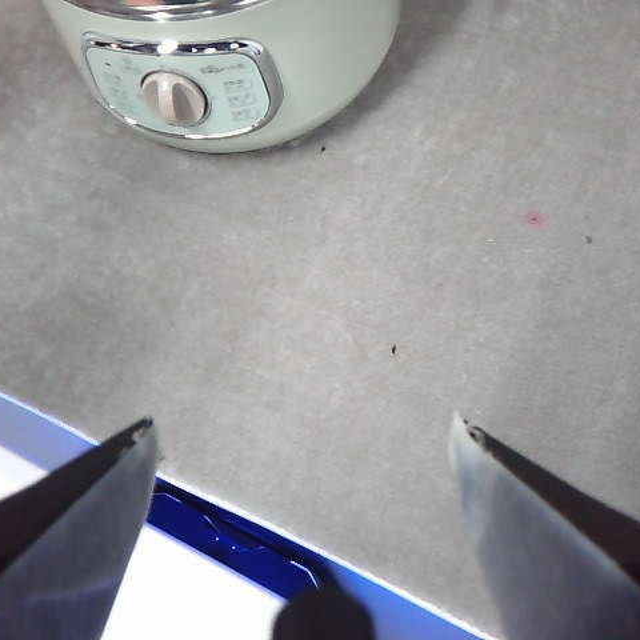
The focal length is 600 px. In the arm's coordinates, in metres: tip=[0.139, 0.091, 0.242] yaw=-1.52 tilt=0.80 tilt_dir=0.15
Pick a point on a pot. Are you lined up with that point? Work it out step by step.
Pot: pixel (226, 55)
Where the gripper would land, going straight down: (348, 528)
Gap right in the image: about -0.062 m
Gap up in the image: about 0.242 m
Image right, in the arm's axes = (cos(yaw), sin(yaw)) = (cos(-1.52), sin(-1.52)) = (0.051, -0.999)
Image up, in the arm's axes = (-sin(yaw), cos(yaw)) = (0.999, 0.051)
Move = gap right * image right + gap up * image up = -0.062 * (0.051, -0.999) + 0.242 * (0.999, 0.051) = (0.239, 0.074) m
Goal = tip + move = (0.139, 0.091) + (0.239, 0.074) = (0.378, 0.165) m
Distance to move = sqrt(0.239^2 + 0.074^2) = 0.250 m
Lined up (within 0.02 m)? 0.250 >= 0.02, so no
